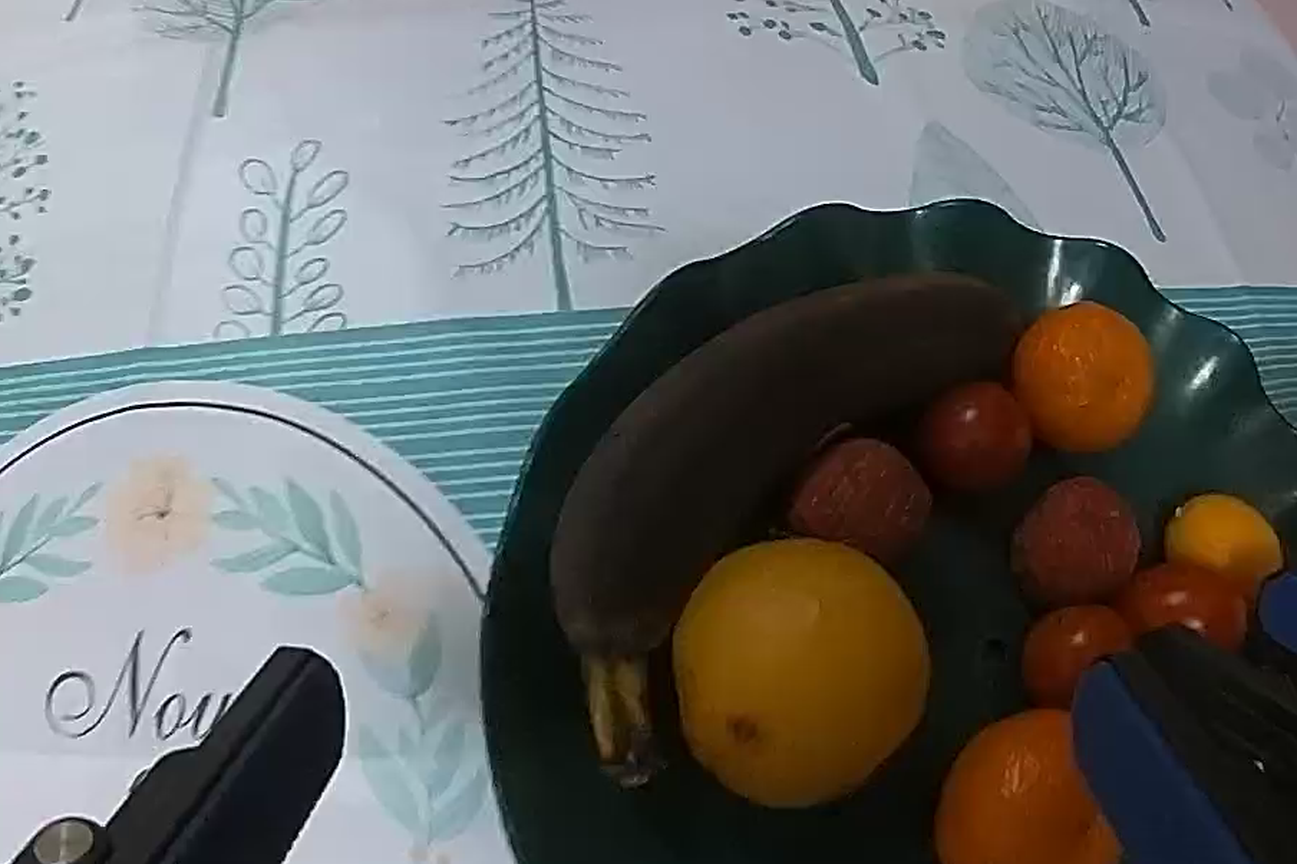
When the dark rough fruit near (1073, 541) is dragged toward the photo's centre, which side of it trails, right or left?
Right
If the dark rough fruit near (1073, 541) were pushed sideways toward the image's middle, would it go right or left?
Left
